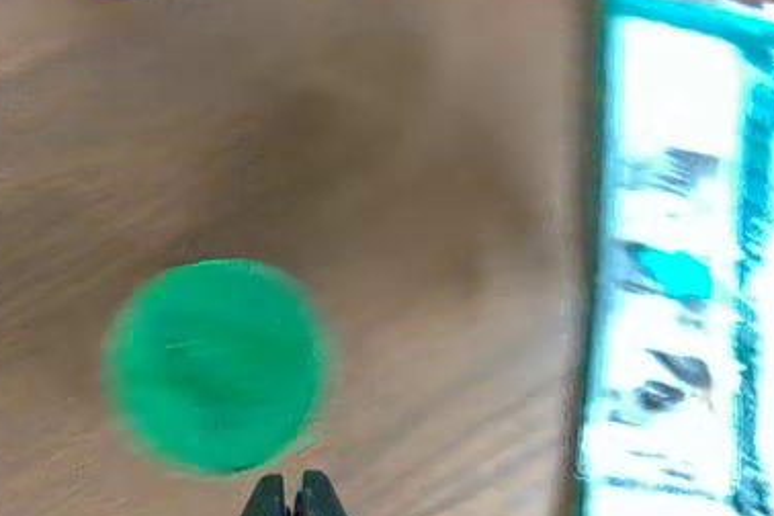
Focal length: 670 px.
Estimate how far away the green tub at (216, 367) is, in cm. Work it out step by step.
Physical span ~ 6.5 cm
Edges: (216, 259), (216, 476)
Span in the image = 476 - 259 = 217 px
Depth = focal length * physical span / span in the image = 670 * 6.5 / 217 = 20.1 cm
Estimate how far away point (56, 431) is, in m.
0.27
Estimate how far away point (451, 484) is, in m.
0.29
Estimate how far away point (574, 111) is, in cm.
32.4
